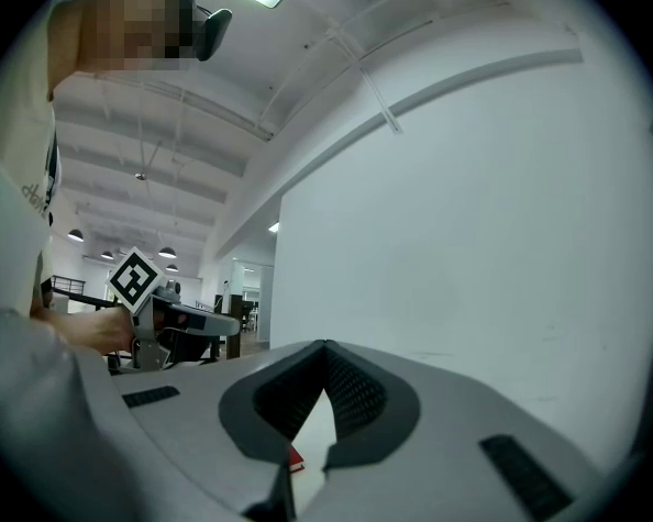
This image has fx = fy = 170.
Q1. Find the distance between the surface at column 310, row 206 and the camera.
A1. The camera is 101.5 centimeters from the surface at column 310, row 206.

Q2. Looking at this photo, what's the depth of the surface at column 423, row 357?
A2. 43.1 centimeters or so.

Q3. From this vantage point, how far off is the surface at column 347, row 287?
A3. Roughly 69.6 centimeters.

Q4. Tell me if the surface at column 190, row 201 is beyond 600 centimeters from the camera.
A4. no

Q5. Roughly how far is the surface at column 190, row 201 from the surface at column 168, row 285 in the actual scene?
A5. I get 469.1 centimeters.

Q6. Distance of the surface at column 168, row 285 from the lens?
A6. Estimated at 19.5 centimeters.

